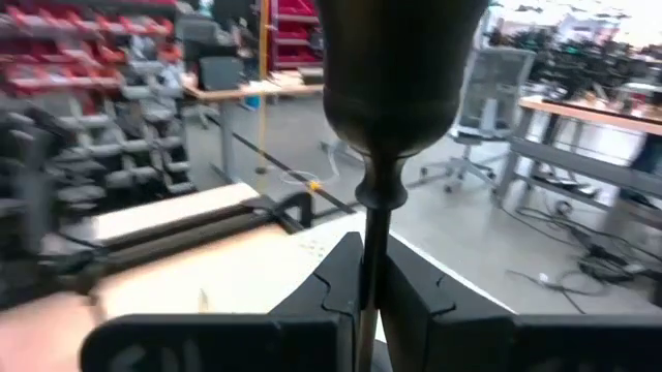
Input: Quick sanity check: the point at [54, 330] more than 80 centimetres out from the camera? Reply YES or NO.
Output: NO
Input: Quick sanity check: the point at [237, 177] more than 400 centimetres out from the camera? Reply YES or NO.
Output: NO
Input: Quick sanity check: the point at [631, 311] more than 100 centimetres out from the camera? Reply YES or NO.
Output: YES
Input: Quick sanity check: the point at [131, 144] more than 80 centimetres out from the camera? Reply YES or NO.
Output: YES
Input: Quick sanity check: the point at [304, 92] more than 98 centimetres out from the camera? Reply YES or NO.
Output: YES
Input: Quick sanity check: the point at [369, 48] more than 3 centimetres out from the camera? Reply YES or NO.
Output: YES
